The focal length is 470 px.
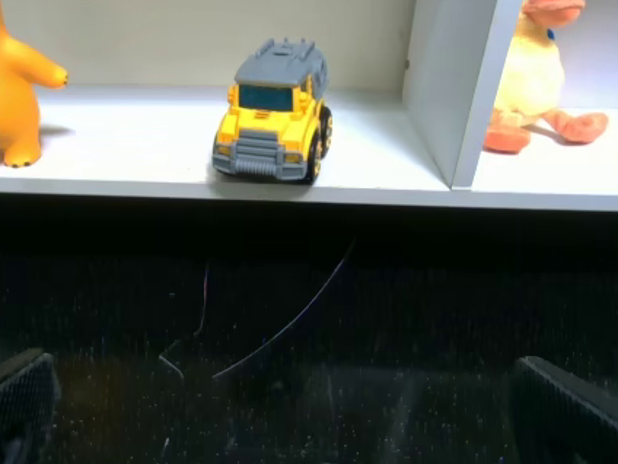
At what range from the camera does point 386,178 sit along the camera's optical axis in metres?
0.31

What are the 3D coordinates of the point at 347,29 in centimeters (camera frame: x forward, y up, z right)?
(43.3, 18.1, 3.3)

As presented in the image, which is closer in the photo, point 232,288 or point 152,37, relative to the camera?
point 232,288

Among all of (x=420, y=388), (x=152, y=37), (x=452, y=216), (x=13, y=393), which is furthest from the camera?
(x=452, y=216)

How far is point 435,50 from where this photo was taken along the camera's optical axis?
1.149ft

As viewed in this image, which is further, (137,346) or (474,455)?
(137,346)

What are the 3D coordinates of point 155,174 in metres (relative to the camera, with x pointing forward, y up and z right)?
(0.298, 0.037, -0.100)

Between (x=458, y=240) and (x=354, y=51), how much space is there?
19.5 cm

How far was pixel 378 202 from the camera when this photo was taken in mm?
305

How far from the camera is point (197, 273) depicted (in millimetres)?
373

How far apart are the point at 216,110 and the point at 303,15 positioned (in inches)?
4.64

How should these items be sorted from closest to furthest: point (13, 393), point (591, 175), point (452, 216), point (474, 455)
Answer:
point (13, 393) < point (474, 455) < point (591, 175) < point (452, 216)

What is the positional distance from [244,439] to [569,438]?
204 mm

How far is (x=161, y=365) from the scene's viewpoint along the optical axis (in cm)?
29.0

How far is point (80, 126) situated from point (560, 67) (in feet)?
1.19

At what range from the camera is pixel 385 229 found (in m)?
0.45

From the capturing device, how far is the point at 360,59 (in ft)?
1.47

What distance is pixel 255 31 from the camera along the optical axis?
429mm

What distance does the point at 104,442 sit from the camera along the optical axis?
24.2 cm

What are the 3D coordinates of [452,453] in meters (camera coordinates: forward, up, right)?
(0.259, -0.118, 0.076)

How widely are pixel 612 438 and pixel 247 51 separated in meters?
0.43

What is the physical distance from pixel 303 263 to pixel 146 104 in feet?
0.65

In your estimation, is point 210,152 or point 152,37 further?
point 152,37
